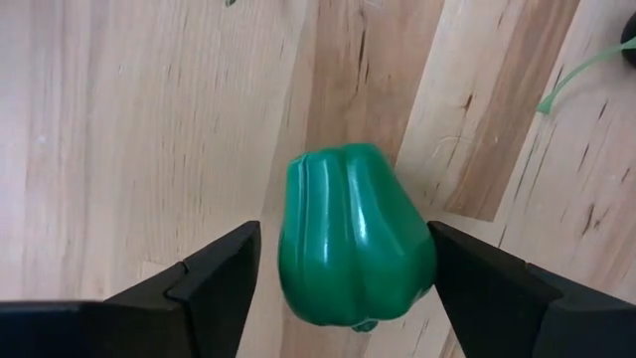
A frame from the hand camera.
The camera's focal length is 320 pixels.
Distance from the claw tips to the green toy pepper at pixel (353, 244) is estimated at 2.7 cm.
